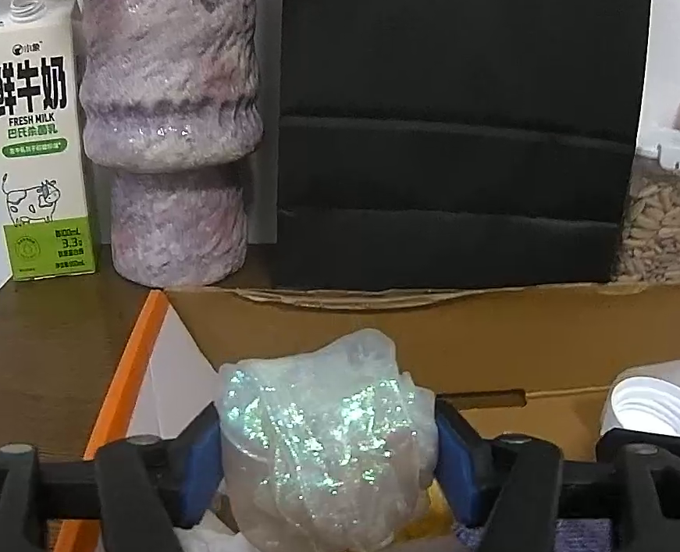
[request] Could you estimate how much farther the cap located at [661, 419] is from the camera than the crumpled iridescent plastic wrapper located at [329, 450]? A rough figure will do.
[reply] 2 inches
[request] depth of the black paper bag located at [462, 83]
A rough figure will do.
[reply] 15 inches
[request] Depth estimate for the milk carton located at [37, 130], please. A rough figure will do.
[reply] 15 inches
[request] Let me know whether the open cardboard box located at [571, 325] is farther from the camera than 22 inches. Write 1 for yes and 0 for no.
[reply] 0
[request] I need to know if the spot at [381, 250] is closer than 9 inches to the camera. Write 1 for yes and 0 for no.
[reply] 0
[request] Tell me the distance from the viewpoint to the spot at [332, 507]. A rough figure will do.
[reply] 5 inches
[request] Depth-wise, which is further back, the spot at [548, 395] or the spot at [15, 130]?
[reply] The spot at [15, 130]
